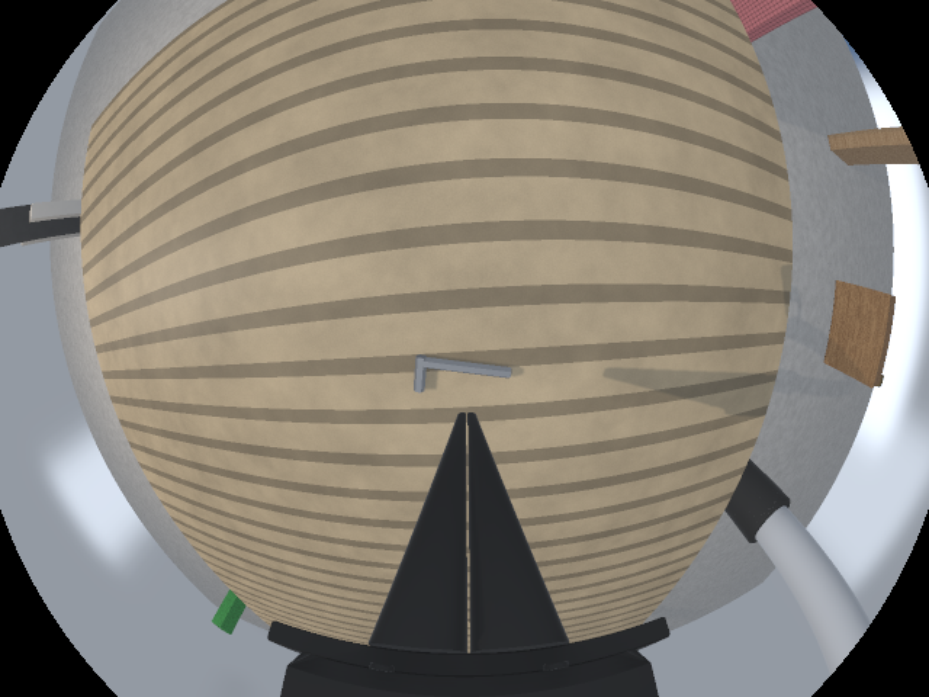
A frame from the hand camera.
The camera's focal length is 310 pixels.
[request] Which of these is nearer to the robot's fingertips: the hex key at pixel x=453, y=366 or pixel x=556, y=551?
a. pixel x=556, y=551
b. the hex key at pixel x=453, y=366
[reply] b
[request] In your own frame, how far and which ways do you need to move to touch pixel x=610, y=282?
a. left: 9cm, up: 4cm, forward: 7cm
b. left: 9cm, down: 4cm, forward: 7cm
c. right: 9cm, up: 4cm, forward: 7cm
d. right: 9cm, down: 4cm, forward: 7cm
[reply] c
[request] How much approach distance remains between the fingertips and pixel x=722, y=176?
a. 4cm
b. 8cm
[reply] b
